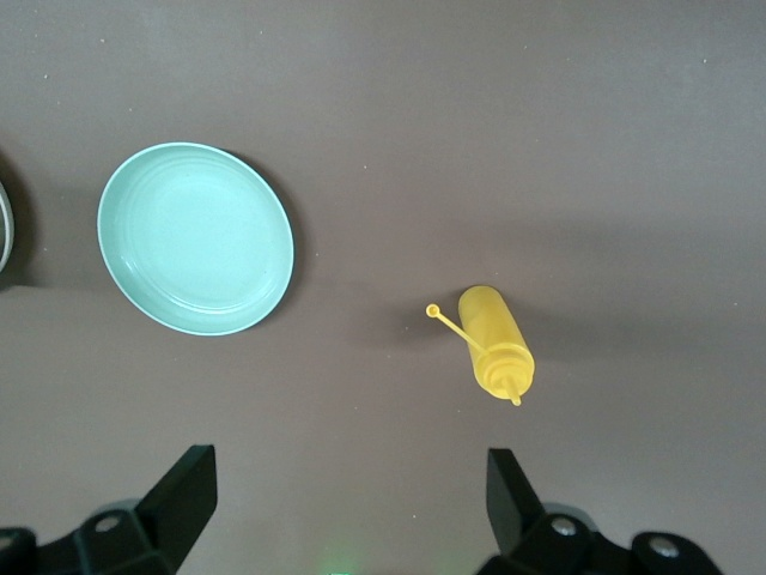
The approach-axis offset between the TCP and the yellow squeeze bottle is 0.189 m.
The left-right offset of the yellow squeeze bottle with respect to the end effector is 0.101 m right.
